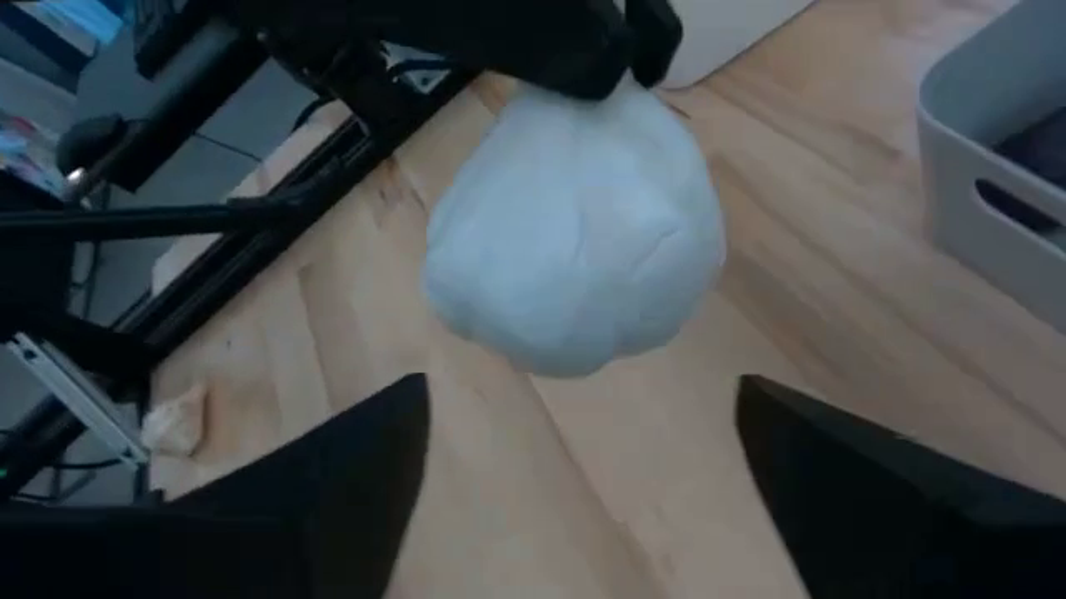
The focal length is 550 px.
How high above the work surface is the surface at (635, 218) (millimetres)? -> 196 millimetres.
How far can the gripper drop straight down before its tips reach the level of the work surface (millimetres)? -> 169 millimetres.
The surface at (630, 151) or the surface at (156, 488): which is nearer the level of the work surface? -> The surface at (156, 488).
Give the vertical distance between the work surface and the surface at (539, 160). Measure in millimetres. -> 203 millimetres.
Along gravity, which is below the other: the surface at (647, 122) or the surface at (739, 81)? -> The surface at (739, 81).
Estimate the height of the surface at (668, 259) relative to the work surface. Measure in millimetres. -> 189 millimetres.
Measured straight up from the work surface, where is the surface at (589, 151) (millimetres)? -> 201 millimetres.
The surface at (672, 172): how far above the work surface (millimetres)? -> 192 millimetres.
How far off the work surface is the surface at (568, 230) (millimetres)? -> 199 millimetres.
